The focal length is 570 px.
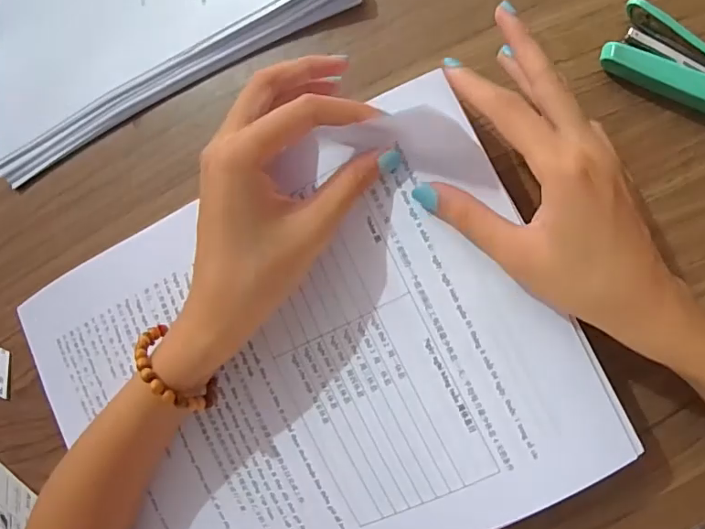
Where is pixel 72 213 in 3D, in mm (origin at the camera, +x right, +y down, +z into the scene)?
(-205, -31, 372)

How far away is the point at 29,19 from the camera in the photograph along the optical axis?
0.38m

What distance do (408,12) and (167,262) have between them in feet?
0.66

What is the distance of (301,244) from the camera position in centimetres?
24.1

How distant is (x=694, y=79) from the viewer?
25.2 cm

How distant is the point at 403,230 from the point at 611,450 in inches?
5.66

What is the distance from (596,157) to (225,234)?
0.16m

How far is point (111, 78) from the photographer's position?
350mm

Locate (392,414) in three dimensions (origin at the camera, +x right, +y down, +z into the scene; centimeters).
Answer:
(1.7, 7.1, 26.1)

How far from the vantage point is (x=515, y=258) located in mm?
233

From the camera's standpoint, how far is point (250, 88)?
255 mm

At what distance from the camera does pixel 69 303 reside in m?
0.31

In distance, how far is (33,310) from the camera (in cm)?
31.6

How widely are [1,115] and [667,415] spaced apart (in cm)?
50.5

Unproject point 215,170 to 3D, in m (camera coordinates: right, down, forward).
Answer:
(-0.058, -0.038, 0.231)

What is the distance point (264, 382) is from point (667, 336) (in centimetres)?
19.1

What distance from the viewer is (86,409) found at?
30.5cm

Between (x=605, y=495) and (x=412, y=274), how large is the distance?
165 millimetres
